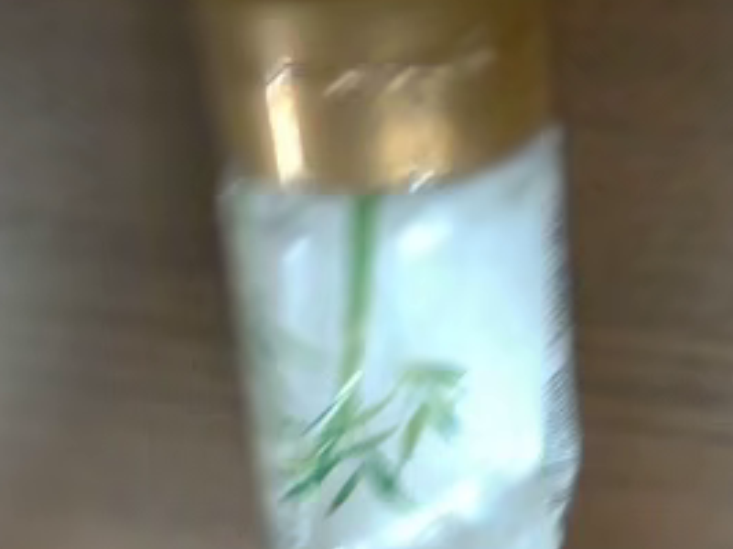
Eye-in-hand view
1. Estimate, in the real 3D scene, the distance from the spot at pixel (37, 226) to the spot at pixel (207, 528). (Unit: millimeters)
102 mm.
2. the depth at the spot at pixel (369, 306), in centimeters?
14.9 cm.
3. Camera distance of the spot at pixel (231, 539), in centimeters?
25.8 cm.
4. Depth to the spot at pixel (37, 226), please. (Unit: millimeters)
208 mm.
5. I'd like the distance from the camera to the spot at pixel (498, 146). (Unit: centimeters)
14.0 cm.
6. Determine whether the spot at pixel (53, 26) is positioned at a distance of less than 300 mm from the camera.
Yes.
